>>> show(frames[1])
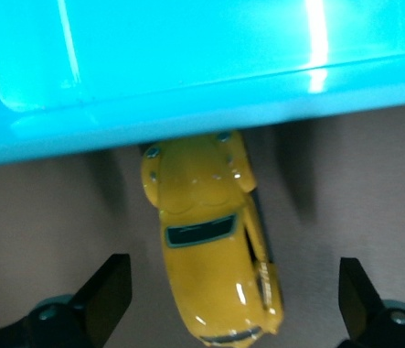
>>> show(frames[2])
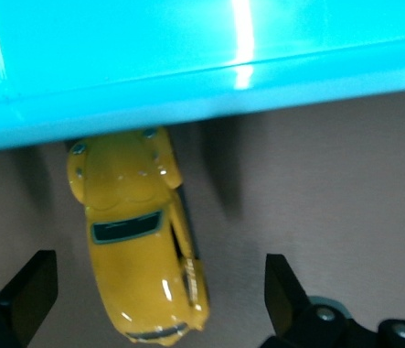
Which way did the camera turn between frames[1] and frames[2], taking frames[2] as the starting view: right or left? left
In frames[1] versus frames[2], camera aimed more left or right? left
